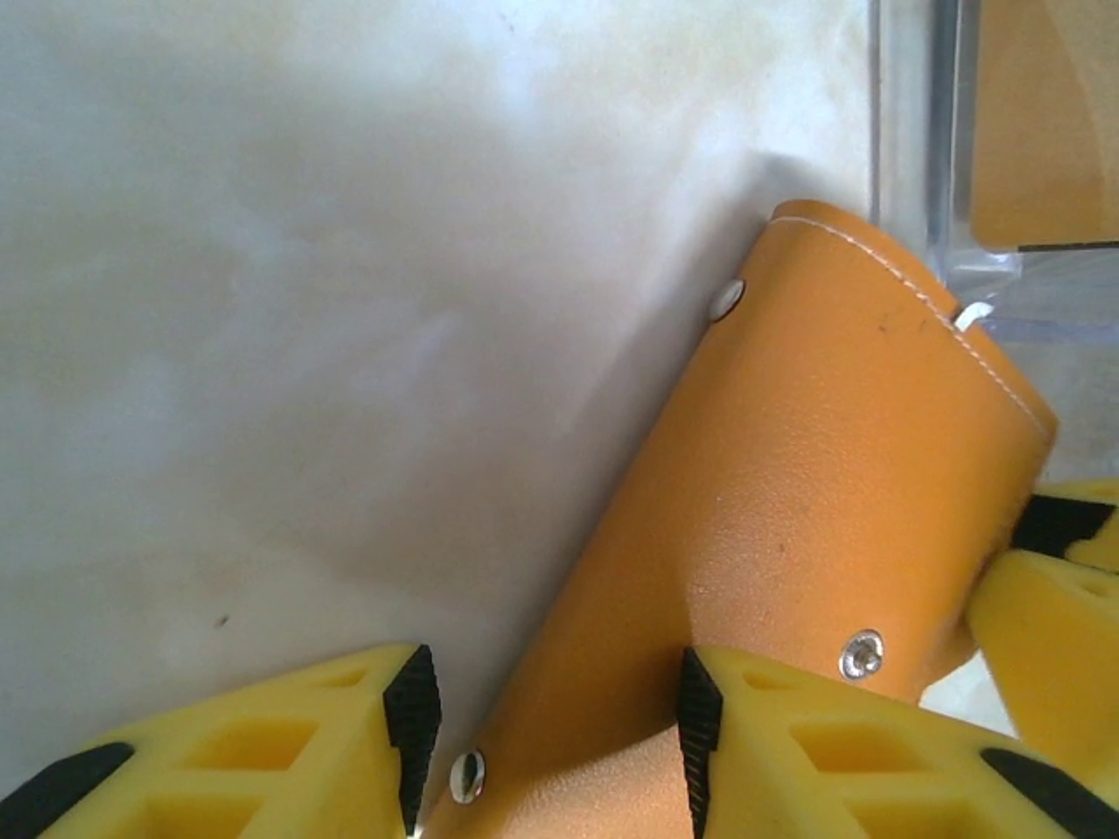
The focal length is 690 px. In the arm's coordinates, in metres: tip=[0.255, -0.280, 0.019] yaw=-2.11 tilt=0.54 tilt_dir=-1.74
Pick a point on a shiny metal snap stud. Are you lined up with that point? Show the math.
Shiny metal snap stud: at (467, 769)
Spot straight below the gripper: (553, 676)
Gap right in the picture ≈ -0.012 m
Gap up in the picture ≈ -0.012 m
Picture right, in the arm's axes = (cos(yaw), sin(yaw)) = (cos(-2.11), sin(-2.11)) = (-0.513, -0.858)
Picture up, in the arm's axes = (-sin(yaw), cos(yaw)) = (0.858, -0.513)
Move = gap right × picture right + gap up × picture up = -0.012 × (-0.513, -0.858) + (-0.012) × (0.858, -0.513) = (-0.004, 0.016) m
Target = tip + move = (0.255, -0.280) + (-0.004, 0.016) = (0.251, -0.264) m
Length of the move = √((-0.004)² + 0.016²) = 0.016 m
Lined up (within 0.02 m)? 0.016 < 0.02, so yes
